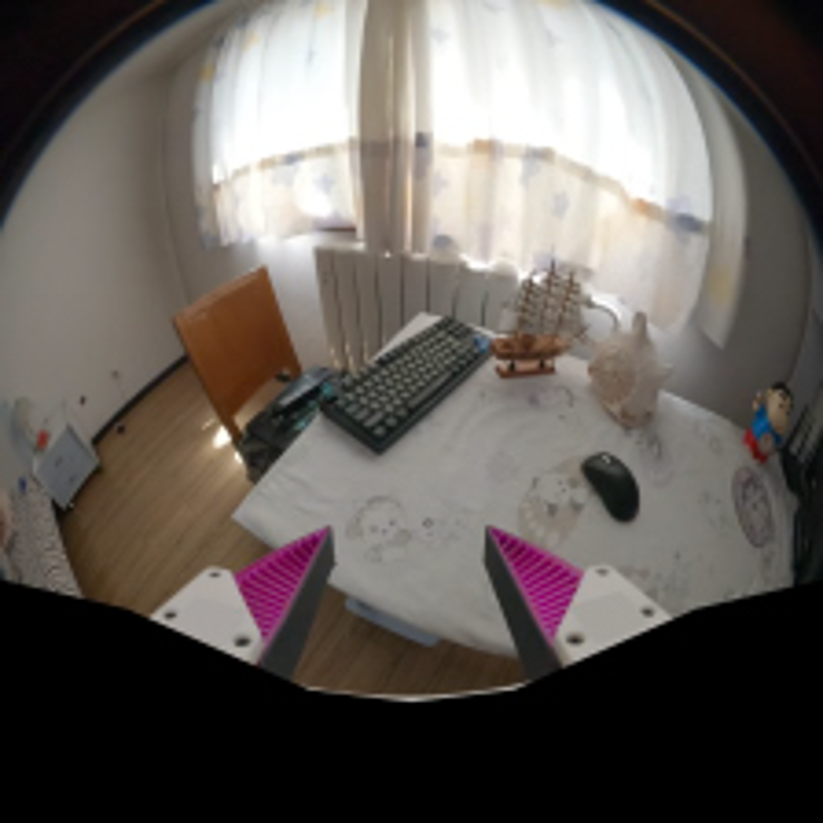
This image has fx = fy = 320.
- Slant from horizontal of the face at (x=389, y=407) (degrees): 7
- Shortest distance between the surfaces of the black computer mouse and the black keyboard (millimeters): 248
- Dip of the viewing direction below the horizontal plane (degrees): 45
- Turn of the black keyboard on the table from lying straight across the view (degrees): 52
